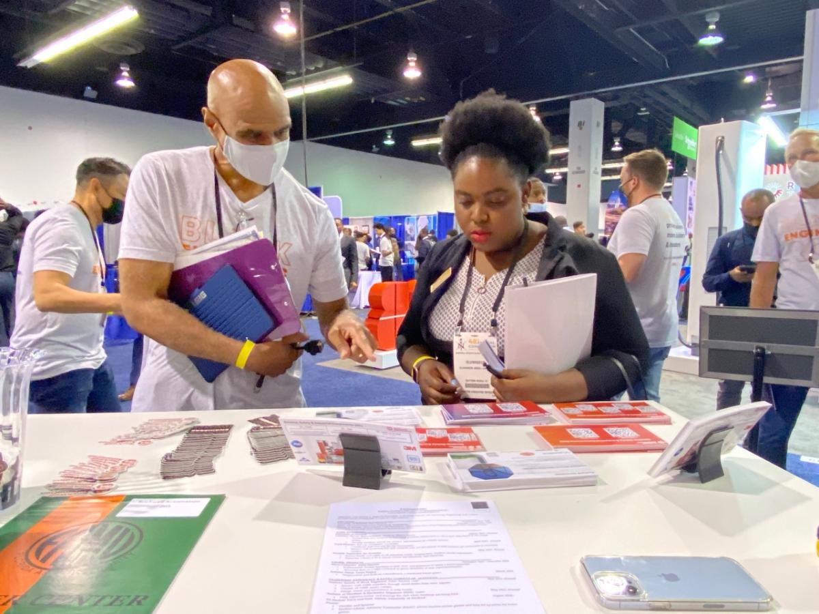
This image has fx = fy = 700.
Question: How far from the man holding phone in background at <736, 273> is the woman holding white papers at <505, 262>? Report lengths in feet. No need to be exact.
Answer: 7 feet.

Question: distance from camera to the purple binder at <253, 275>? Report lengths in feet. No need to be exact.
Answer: 4 feet.

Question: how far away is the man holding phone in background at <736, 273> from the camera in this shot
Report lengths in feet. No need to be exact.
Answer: 10 feet.

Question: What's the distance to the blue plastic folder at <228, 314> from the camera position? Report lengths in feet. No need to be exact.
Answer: 4 feet.

